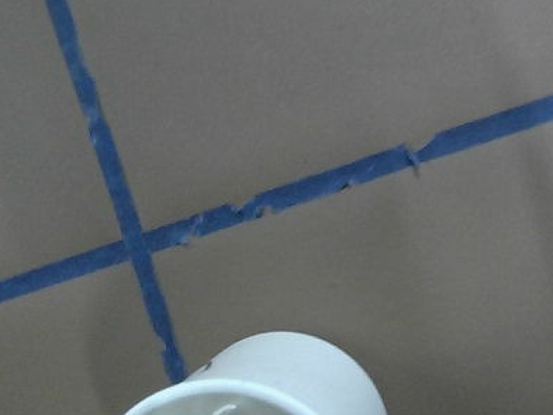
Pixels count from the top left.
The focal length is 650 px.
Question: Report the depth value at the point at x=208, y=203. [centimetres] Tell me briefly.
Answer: The depth is 28.4 cm.

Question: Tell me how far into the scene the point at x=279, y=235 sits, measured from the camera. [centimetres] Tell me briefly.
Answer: Maybe 27.7 cm.

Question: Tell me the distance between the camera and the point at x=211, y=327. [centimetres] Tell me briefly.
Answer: Roughly 28.6 cm from the viewpoint.

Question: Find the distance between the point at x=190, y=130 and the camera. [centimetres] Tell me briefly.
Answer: 28.5 cm, roughly.

